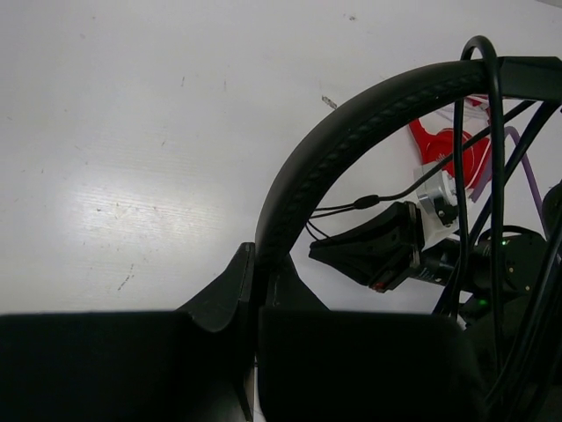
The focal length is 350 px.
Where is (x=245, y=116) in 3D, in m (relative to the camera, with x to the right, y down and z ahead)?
(-0.055, -0.148, 0.546)

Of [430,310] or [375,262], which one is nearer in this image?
[375,262]

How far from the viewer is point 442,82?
0.10 meters

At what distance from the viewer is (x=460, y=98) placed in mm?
101

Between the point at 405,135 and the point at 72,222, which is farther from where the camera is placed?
the point at 405,135

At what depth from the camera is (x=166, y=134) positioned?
516 mm

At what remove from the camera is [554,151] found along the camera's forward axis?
0.68m

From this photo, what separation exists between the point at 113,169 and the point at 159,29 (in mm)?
229

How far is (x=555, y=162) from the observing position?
2.237ft

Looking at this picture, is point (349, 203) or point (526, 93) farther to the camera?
point (349, 203)

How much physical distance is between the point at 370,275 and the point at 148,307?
1.015 ft

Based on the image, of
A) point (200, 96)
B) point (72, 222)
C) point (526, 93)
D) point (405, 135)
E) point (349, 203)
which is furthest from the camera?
point (405, 135)

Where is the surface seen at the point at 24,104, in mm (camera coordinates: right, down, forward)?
(-356, -148, 475)

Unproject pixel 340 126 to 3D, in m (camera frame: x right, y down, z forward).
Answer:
(0.017, -0.025, 0.101)

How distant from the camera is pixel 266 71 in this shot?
1.845 feet

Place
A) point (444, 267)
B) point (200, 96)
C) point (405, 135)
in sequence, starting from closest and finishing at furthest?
point (444, 267) → point (200, 96) → point (405, 135)

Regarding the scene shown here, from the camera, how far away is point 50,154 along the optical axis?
1.561 ft

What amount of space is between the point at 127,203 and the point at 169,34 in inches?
10.59

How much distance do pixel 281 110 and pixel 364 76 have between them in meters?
0.17

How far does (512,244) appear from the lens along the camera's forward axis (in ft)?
1.03

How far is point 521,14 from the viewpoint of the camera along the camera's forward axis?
0.70 meters

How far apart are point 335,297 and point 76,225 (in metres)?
0.39

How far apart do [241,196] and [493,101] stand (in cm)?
44.8
